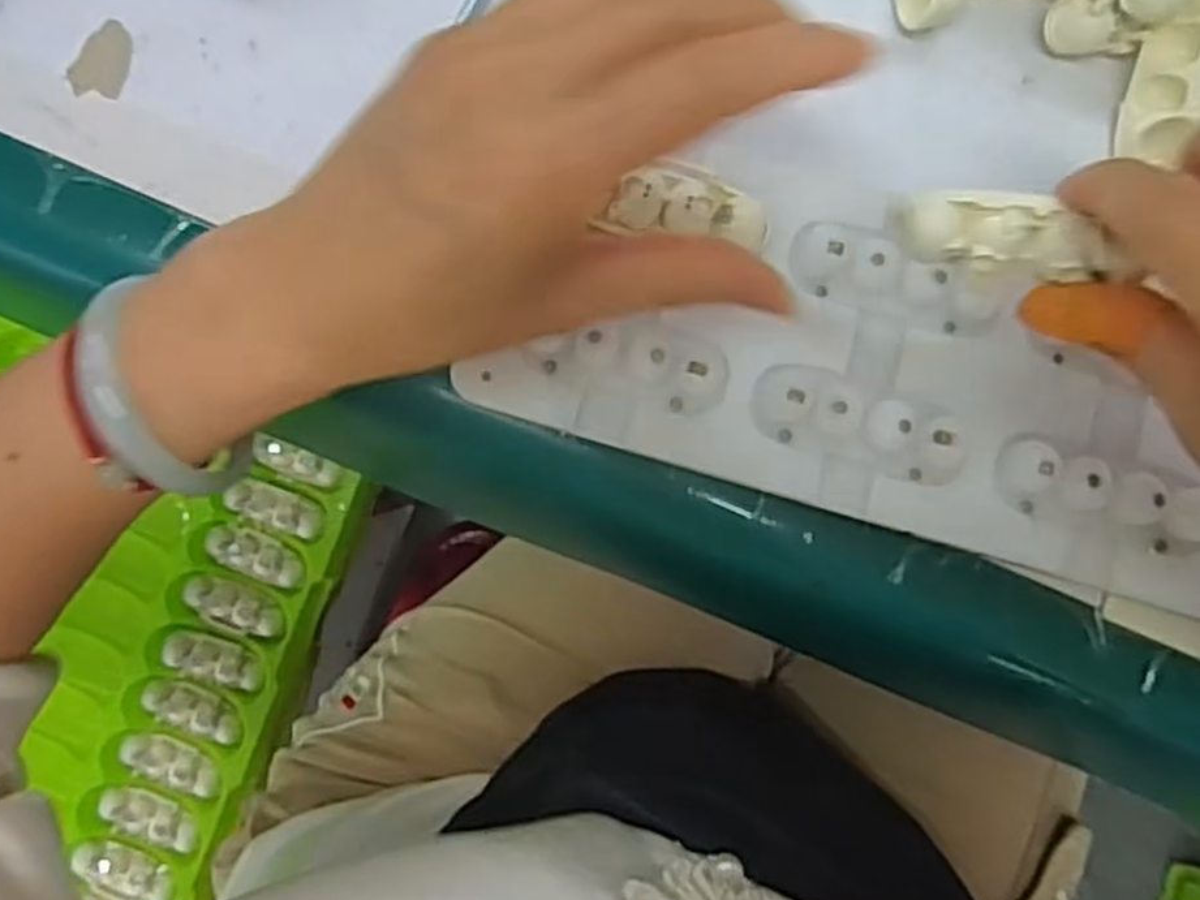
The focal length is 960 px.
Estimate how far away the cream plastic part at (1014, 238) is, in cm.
24.6
